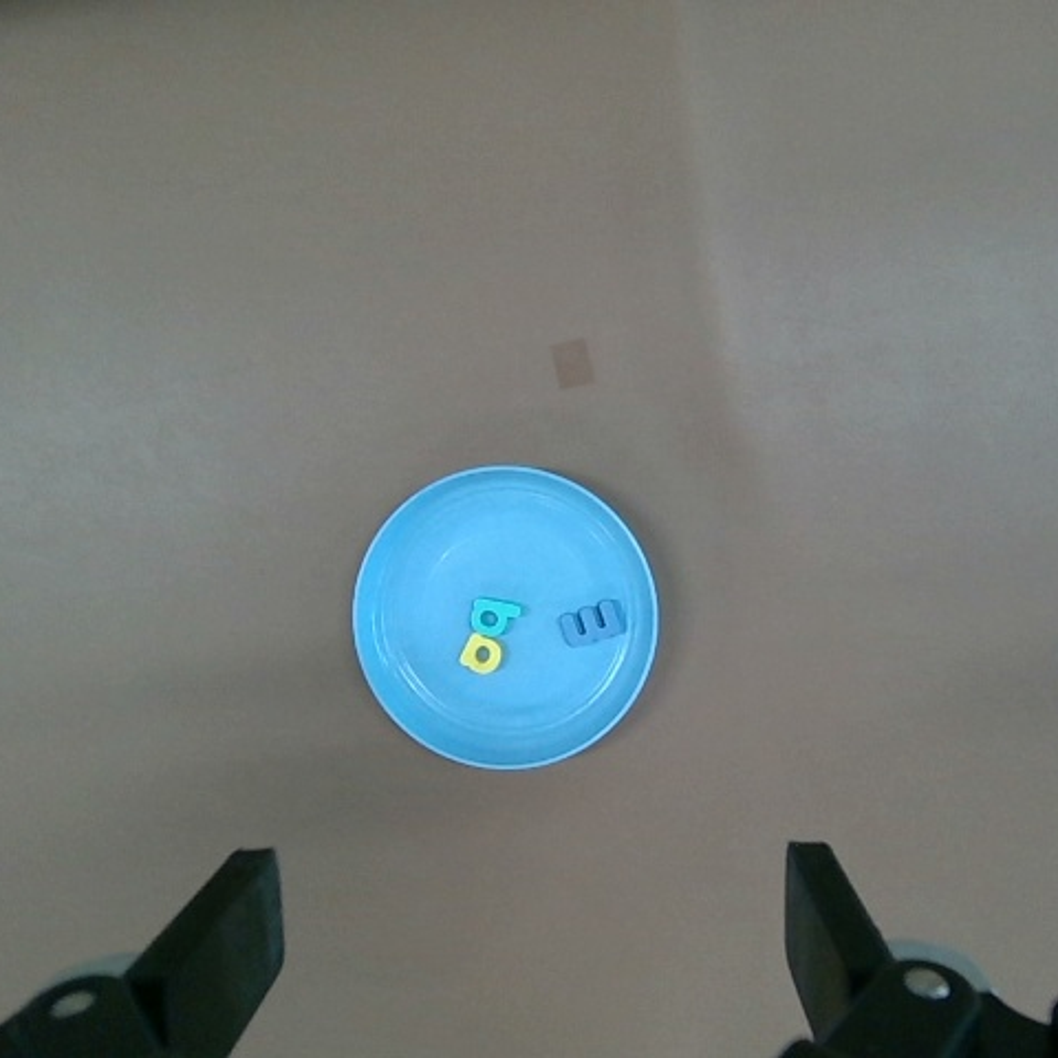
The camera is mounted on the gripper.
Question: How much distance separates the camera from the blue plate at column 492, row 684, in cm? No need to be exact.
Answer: 57

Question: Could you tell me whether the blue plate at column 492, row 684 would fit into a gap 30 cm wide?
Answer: Yes.

